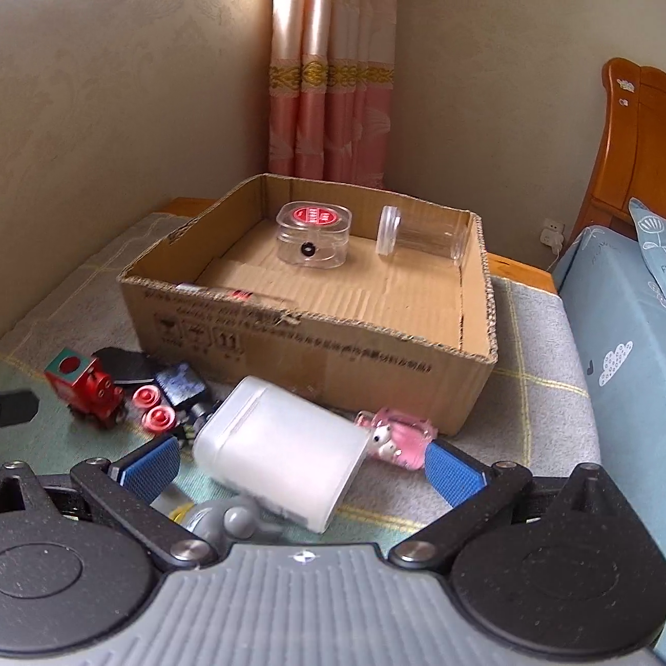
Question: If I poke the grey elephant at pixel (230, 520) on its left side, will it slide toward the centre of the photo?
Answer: yes

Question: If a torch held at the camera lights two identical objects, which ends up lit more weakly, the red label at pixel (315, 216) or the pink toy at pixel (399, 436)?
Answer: the red label

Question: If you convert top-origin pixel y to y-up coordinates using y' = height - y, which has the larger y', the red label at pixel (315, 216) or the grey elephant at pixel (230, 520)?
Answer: the red label

